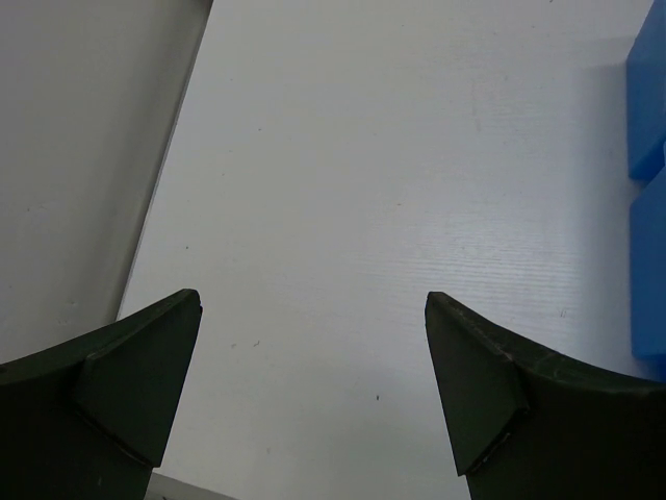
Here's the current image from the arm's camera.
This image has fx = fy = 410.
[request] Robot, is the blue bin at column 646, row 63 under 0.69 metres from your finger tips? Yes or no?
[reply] yes
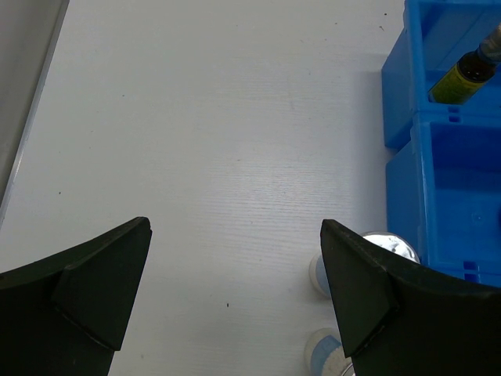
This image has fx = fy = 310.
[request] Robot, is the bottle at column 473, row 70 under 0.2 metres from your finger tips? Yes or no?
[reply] no
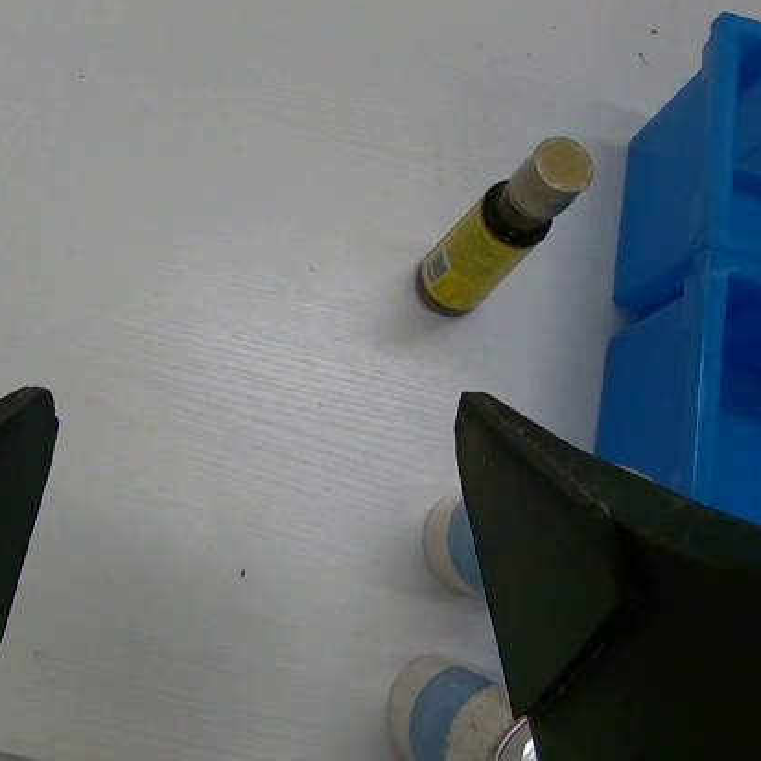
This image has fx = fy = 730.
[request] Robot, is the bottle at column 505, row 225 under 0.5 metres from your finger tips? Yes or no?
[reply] yes
